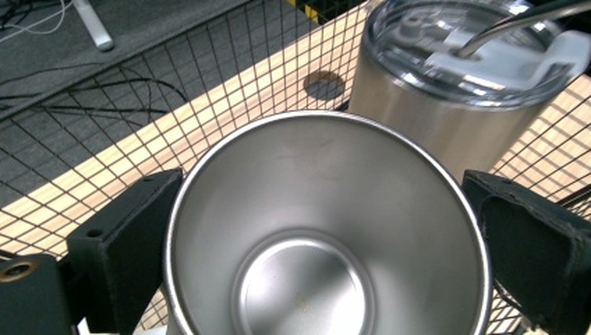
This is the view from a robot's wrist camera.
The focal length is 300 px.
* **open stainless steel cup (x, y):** (321,231)
